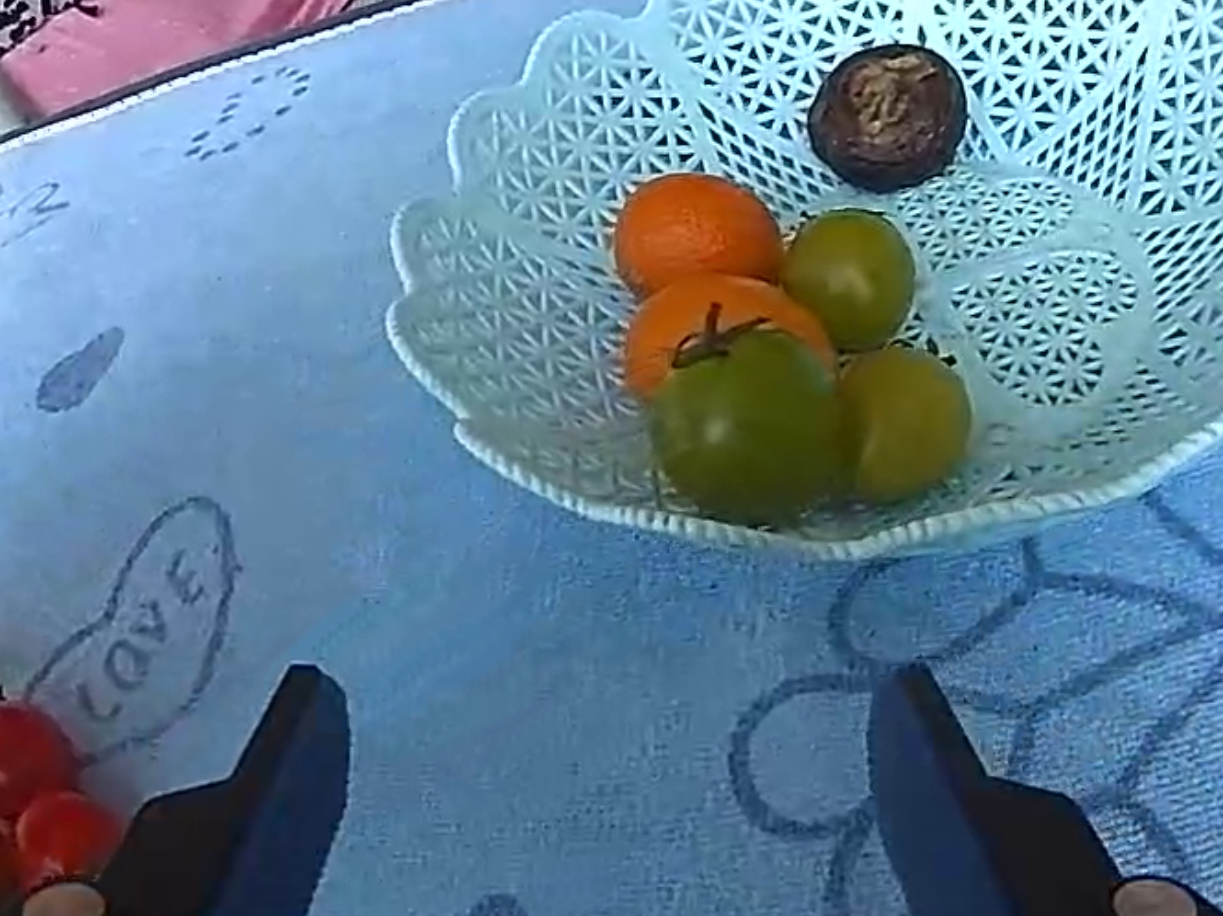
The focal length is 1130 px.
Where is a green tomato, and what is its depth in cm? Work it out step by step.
Pixel: (850, 269)
Endpoints: (808, 221), (901, 323)
Span in pixels = √((901 - 808)² + (323 - 221)²) = 138 px
Physical span ≈ 2.9 cm
Distance = focal length × physical span / span in pixels = 1130 × 2.9 / 138 = 23.7 cm
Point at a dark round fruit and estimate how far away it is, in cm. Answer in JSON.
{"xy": [891, 111], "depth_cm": 26.8}
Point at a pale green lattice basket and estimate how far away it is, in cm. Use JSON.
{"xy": [1166, 217], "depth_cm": 23.8}
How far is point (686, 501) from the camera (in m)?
0.197
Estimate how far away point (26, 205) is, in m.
0.463
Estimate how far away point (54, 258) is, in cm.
41.3
